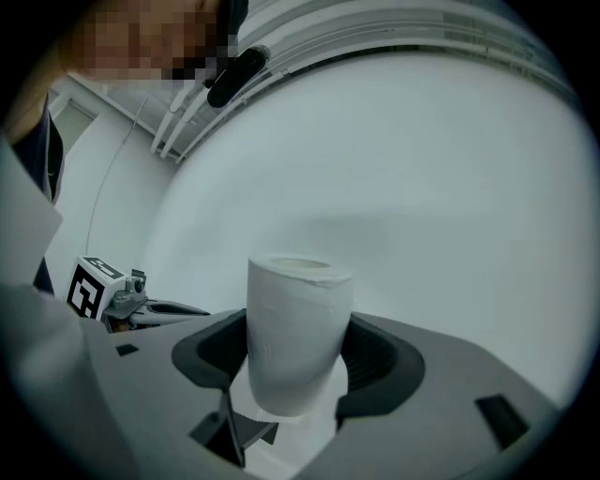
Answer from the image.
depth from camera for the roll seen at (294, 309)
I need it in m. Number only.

0.067

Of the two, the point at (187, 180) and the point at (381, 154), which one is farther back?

point at (187, 180)

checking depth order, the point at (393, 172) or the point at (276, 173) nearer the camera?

point at (393, 172)

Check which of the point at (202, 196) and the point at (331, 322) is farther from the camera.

point at (202, 196)

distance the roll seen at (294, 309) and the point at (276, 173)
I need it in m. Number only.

0.283

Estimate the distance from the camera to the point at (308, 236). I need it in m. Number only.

0.197

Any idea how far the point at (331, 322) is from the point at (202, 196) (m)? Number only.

0.578

